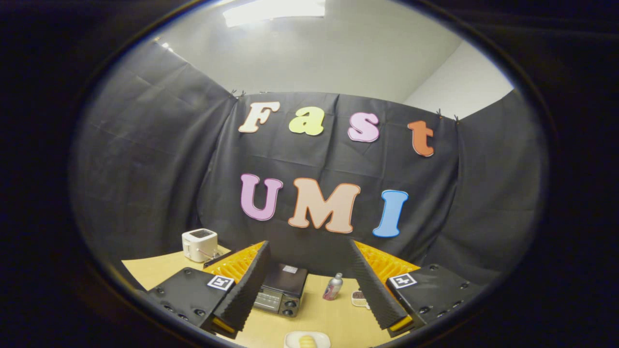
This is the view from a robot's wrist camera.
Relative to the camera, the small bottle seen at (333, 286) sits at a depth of 51.0 cm.
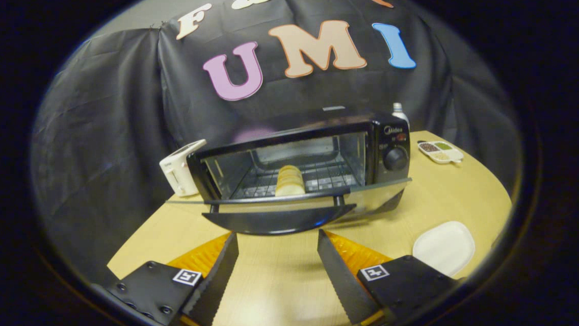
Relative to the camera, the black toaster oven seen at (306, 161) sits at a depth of 46.1 cm.
